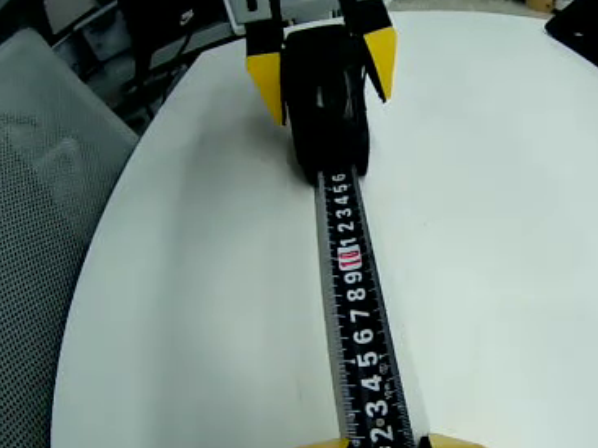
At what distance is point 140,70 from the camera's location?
1.00m

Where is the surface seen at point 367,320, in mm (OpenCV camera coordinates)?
(28, 40, 138)

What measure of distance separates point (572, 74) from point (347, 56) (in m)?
0.32

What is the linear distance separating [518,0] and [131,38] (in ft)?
15.34

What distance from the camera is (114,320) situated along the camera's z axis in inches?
7.34

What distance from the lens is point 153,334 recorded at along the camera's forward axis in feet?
0.56

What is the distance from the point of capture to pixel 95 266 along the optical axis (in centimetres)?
22.5

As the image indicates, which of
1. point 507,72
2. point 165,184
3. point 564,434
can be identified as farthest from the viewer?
point 507,72

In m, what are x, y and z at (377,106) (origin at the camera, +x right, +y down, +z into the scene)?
(0.060, -0.099, 0.271)

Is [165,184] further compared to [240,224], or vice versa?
[165,184]

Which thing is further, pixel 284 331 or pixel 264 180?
pixel 264 180

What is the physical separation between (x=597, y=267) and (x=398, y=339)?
0.386 ft

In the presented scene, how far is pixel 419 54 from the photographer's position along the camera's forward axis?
0.34 meters

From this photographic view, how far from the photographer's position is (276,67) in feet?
0.64

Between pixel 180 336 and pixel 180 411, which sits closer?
pixel 180 411

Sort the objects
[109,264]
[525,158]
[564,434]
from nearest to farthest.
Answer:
[564,434] < [525,158] < [109,264]

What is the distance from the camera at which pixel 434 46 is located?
0.36m

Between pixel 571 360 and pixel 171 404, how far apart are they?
0.613 ft

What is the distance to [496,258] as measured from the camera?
15.2 centimetres

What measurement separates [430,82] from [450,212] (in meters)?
0.17

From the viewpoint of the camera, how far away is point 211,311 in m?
0.17

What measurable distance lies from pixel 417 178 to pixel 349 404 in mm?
140

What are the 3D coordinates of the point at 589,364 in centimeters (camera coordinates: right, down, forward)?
(12.5, 5.9, 10.3)
